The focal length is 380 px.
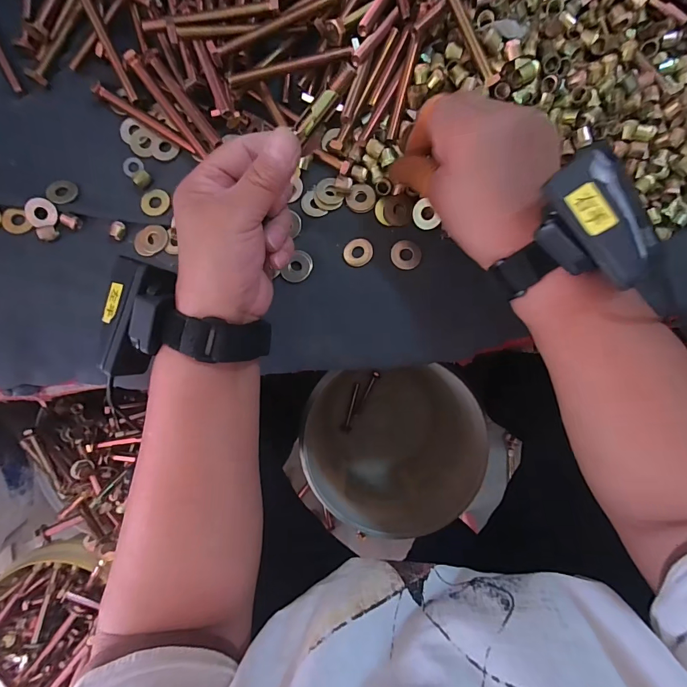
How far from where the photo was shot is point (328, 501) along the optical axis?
53.7 cm

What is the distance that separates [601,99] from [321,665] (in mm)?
422

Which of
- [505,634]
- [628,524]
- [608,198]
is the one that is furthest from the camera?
[628,524]

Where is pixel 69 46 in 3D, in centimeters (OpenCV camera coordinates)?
(-24.2, -26.2, 33.8)

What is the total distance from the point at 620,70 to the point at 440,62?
13.7cm

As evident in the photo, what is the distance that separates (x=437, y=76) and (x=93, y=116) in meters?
0.294

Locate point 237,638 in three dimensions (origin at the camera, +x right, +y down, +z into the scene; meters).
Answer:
(-0.072, 0.200, 0.261)

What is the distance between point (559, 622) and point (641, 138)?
34.1 centimetres

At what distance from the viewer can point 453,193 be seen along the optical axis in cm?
24.0

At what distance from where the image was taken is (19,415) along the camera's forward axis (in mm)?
623

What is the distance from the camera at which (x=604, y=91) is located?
0.283m

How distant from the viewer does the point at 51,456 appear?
52.5cm

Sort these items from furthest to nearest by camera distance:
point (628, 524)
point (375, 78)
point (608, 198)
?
point (375, 78)
point (628, 524)
point (608, 198)

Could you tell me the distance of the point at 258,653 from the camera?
237 millimetres

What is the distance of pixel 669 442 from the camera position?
23.5cm

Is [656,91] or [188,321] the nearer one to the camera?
[188,321]

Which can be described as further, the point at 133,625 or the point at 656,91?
the point at 656,91

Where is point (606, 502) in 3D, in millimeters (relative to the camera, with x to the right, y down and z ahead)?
(190, 115, 278)

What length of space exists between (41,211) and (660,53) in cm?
51.8

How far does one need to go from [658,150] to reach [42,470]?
759 millimetres

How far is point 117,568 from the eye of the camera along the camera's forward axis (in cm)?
24.2

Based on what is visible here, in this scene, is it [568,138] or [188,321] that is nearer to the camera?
[188,321]

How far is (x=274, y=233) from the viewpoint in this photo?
246 millimetres
